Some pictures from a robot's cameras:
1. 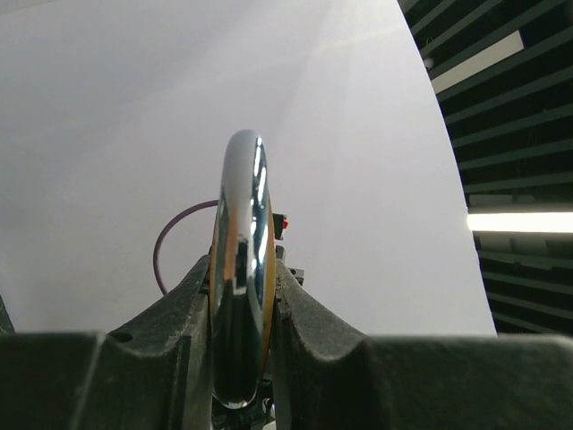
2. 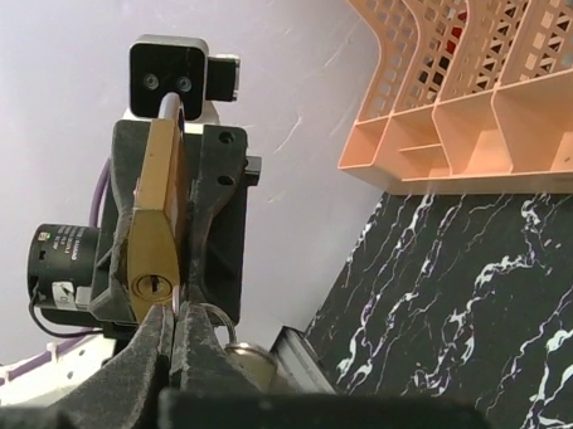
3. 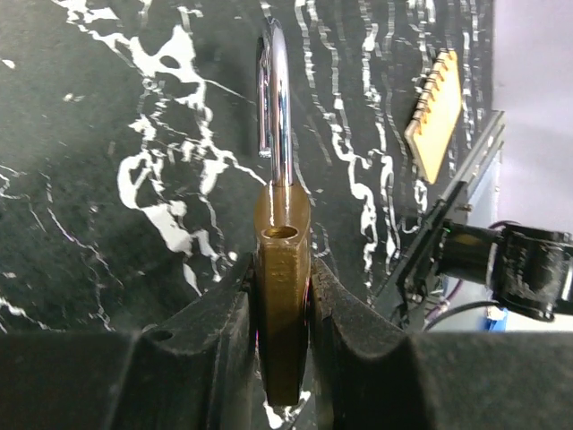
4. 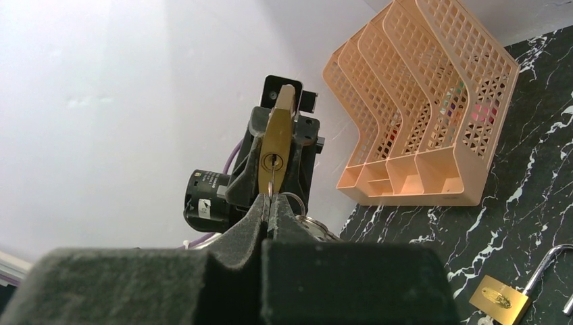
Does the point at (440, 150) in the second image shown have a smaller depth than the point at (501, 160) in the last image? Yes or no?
No
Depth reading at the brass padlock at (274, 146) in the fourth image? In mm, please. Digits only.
177
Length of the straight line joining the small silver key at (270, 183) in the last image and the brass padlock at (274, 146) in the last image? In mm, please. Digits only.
28
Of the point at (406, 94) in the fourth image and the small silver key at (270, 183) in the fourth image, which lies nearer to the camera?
small silver key at (270, 183) in the fourth image
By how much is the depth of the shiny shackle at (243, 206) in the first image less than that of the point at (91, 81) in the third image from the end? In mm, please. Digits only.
581
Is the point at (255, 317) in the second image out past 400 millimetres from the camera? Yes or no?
Yes
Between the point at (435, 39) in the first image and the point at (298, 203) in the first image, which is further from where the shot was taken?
point at (435, 39) in the first image
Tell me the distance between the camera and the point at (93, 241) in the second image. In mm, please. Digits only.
329
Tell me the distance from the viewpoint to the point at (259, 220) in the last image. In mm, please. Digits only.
103
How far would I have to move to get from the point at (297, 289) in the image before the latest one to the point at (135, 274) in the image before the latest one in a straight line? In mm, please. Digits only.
84
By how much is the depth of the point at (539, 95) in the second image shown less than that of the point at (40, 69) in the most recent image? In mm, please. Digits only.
143
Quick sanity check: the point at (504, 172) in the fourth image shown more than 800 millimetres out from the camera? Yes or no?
No
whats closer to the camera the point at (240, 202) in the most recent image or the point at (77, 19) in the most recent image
point at (240, 202) in the most recent image
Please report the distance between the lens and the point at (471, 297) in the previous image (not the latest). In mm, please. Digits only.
653
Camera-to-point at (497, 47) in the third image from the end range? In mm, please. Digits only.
643
